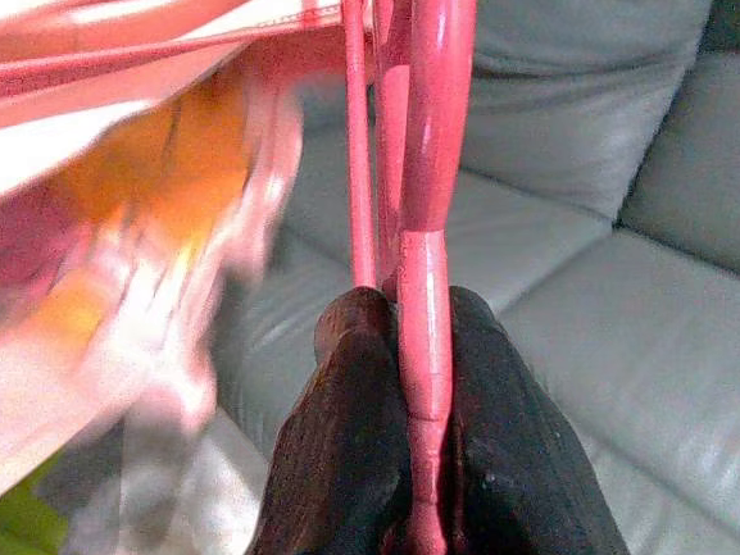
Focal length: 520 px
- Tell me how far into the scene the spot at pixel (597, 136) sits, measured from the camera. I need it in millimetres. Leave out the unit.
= 680
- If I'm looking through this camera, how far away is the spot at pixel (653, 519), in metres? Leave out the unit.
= 0.398
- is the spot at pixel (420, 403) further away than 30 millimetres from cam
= yep
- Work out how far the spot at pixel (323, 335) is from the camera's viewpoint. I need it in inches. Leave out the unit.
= 3.2
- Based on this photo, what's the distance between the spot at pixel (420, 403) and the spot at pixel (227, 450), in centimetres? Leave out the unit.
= 96.5
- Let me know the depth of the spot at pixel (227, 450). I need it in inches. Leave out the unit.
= 37.1
